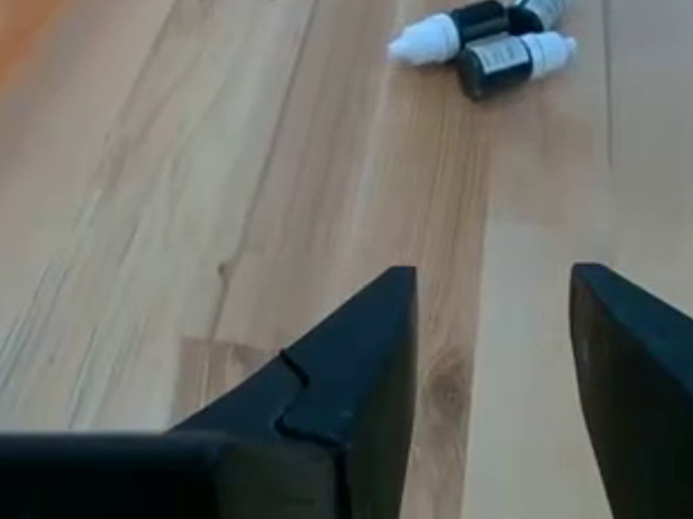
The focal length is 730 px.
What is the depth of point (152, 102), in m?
0.258
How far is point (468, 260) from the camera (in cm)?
23.5
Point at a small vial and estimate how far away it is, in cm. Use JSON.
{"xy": [506, 62], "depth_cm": 26.8}
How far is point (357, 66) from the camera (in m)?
0.281
